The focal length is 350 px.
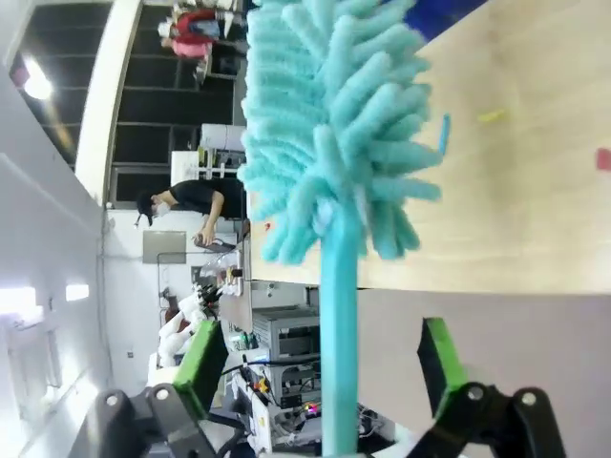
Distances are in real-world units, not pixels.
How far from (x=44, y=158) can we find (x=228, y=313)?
2.49 m

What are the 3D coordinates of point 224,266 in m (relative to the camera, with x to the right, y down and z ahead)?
(-0.596, 0.222, 2.500)

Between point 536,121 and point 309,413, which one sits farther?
point 309,413

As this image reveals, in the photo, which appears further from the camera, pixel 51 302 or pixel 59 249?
pixel 59 249

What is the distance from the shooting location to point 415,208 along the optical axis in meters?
0.26

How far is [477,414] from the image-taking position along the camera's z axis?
0.267ft

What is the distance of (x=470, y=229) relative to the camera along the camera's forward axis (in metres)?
0.21

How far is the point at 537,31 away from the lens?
14.0cm

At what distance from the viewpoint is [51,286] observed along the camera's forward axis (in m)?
3.02

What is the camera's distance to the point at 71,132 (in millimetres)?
4507

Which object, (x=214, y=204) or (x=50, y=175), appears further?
(x=50, y=175)

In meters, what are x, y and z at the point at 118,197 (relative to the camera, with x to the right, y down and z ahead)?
(-3.509, -0.729, 5.817)

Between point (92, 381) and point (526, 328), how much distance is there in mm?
5620

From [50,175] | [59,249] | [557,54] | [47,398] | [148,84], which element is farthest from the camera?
[148,84]

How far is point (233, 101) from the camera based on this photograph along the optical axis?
6171mm

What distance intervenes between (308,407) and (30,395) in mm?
2408

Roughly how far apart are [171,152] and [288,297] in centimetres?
390.6

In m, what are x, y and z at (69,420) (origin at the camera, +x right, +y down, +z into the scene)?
(-2.692, 2.095, 2.862)

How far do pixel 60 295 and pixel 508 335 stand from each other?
4.37 metres

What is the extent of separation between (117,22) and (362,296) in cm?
650.7

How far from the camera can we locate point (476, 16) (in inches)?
7.09

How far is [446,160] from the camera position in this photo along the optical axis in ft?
0.73

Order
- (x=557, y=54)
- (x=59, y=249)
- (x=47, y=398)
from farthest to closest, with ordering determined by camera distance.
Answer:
(x=59, y=249) > (x=47, y=398) > (x=557, y=54)
